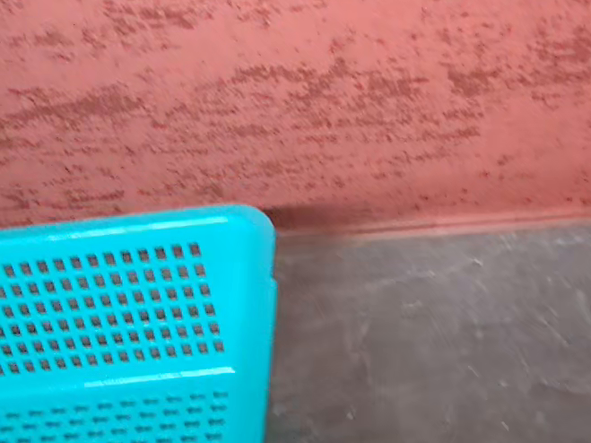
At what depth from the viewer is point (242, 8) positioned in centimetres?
39.8

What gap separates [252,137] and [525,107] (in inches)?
8.11

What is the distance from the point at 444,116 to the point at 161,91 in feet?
0.682

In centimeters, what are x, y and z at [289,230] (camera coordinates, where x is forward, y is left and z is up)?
(52.3, 0.2, -0.5)

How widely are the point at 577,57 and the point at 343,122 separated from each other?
172 mm

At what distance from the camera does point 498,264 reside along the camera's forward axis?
43.5 centimetres

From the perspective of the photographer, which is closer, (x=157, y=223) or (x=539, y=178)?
(x=157, y=223)

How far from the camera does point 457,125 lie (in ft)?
1.434

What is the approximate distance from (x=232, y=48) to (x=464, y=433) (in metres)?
0.275

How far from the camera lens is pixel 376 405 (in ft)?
1.239

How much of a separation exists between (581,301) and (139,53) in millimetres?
344

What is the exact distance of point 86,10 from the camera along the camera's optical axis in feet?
1.356

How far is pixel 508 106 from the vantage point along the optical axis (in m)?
0.422

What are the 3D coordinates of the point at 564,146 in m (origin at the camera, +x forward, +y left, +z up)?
(0.438, -0.207, 0.054)

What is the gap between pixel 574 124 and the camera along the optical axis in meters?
0.425

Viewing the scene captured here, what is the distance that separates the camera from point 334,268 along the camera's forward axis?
0.465 meters

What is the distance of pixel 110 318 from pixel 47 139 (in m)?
0.159

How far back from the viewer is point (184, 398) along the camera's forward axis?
16.23 inches

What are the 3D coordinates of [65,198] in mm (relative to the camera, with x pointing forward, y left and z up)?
(528, 188, 21)
